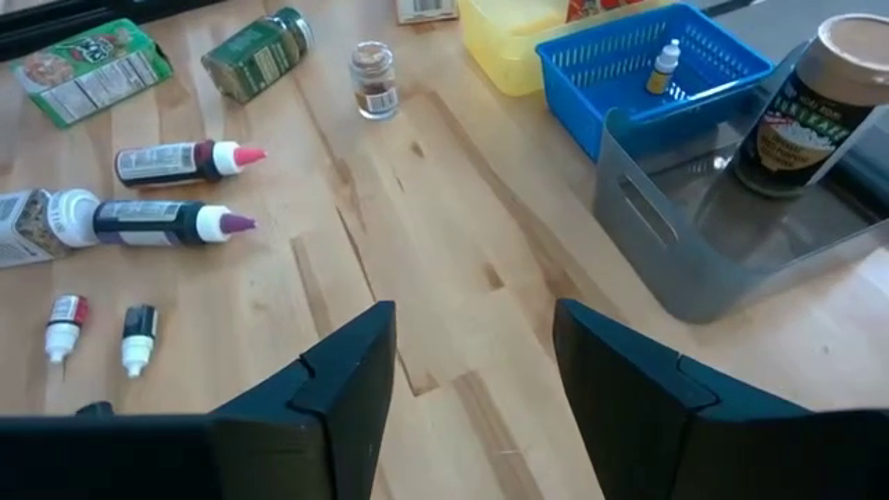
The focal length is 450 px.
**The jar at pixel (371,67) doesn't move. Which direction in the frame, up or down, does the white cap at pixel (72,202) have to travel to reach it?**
up

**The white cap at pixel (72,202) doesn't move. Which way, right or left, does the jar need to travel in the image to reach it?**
left

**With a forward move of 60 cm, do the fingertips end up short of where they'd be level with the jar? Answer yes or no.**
no

